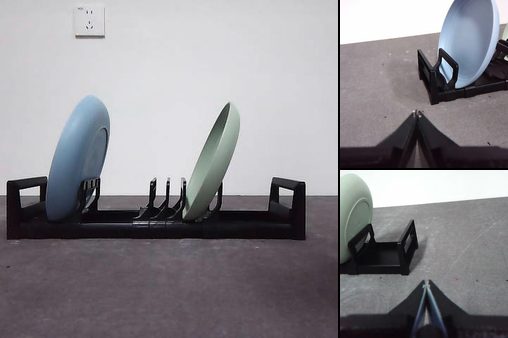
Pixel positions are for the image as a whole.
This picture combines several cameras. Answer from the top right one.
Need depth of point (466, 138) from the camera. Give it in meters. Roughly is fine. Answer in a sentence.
Along the camera's viewing axis, point (466, 138) is 0.26 meters out.

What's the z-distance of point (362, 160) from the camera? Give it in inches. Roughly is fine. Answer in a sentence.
Seen from the camera, point (362, 160) lies at a depth of 2 inches.

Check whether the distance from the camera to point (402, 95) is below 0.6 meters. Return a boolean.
true

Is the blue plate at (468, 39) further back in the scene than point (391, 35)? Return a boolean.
false

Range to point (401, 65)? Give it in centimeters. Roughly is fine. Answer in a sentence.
In this image, the depth of point (401, 65) is roughly 49 centimeters.

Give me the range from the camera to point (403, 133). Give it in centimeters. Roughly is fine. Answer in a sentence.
Point (403, 133) has a depth from the camera of 9 centimeters.

